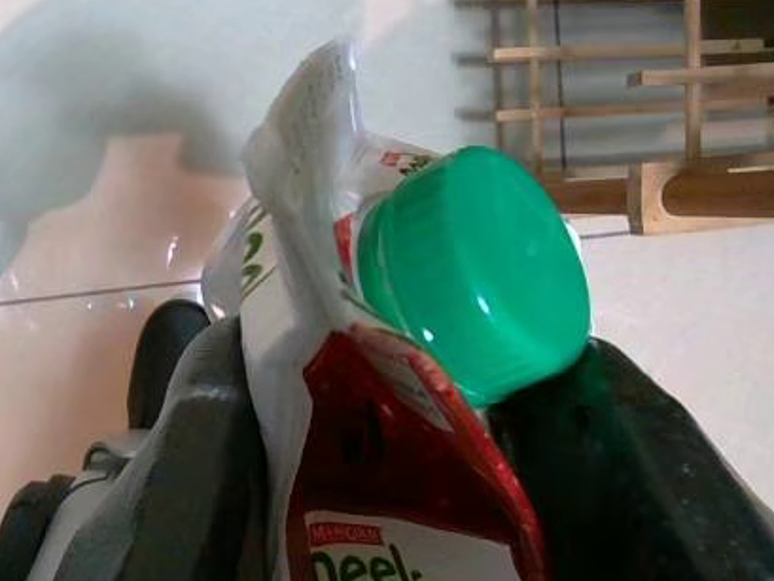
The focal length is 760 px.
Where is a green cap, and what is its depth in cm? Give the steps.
Position in the image: (470, 264)
Edge pixels: (400, 184), (563, 370)
Size in the image = sqrt((563 - 400)^2 + (370 - 184)^2) = 247 px
Physical size ≈ 2.5 cm
Depth = focal length * physical size / size in the image = 760 * 2.5 / 247 = 7.7 cm
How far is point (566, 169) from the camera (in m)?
0.659
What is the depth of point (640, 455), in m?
0.066
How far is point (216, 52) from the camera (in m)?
0.607
